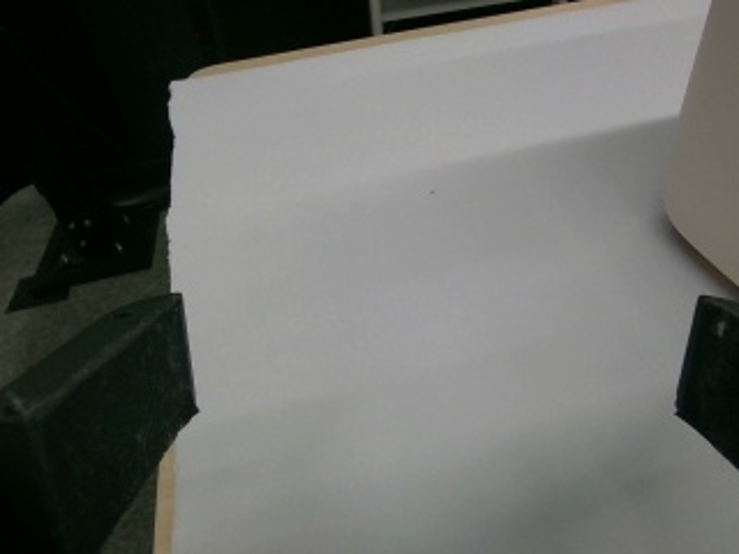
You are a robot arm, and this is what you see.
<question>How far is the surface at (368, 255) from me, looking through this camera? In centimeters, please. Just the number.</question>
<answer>21.1</answer>
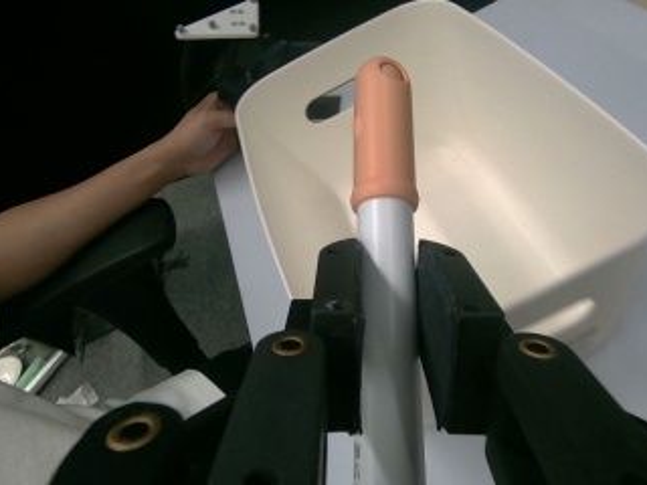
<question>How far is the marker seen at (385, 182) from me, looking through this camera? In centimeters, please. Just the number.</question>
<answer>10.8</answer>
